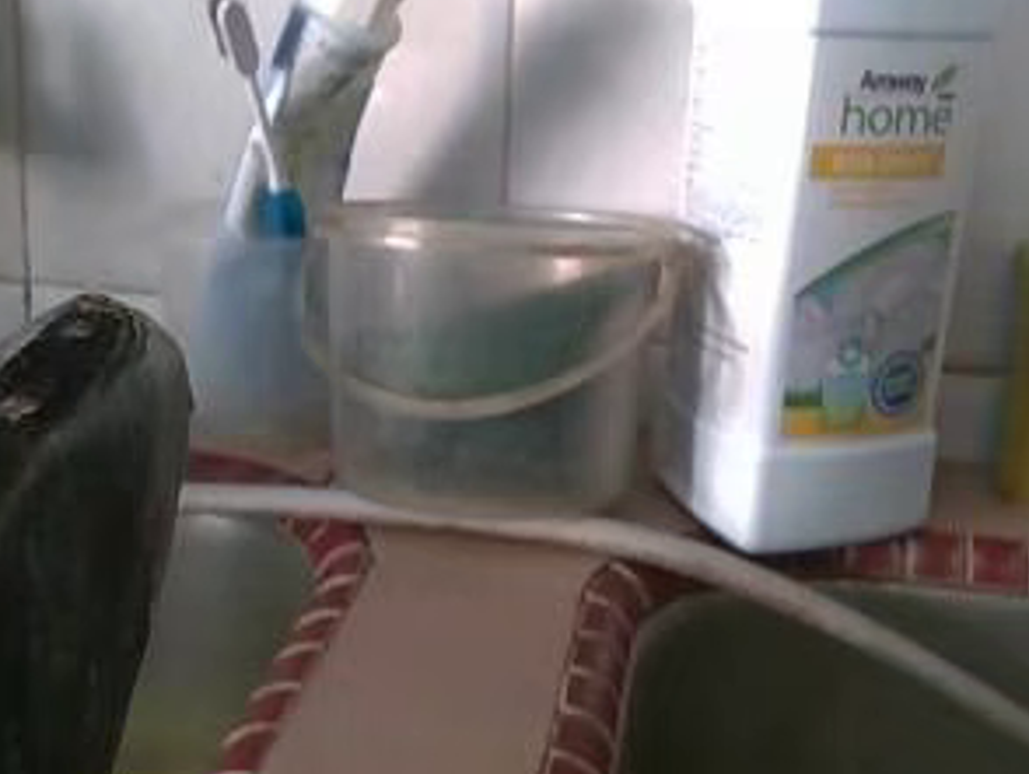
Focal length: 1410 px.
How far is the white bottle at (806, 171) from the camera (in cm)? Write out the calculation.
True span ≈ 8.4 cm
Opposite edges: (687, 154), (965, 194)
Apparent span = √((965 − 687)² + (194 − 154)²) = 281 px
Depth = focal length × true span / apparent span = 1410 × 8.4 / 281 = 42.1 cm
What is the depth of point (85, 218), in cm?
54.5
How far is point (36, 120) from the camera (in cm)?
53.8
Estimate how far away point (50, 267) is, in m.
0.55
